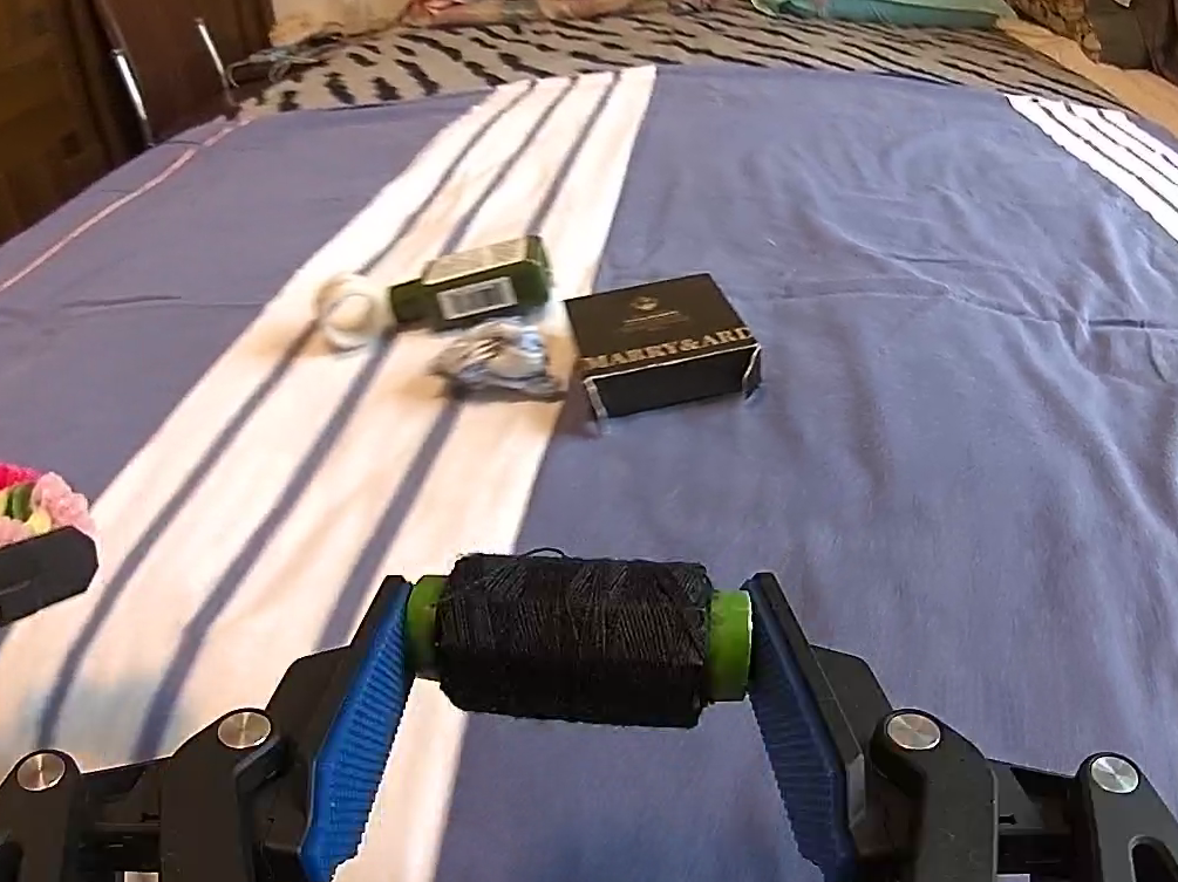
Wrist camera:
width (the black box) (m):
0.070
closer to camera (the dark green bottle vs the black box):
black box
